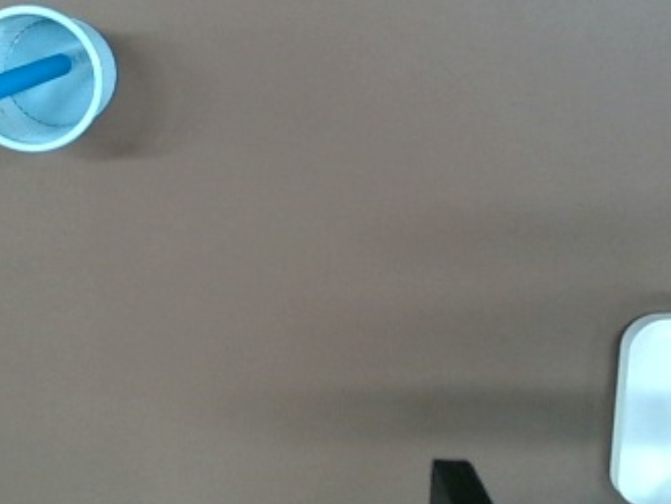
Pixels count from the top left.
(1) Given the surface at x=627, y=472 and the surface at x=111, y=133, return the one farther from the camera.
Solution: surface at x=627, y=472
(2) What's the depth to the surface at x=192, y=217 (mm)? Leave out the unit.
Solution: 606
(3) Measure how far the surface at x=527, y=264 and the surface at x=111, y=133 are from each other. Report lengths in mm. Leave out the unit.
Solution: 347
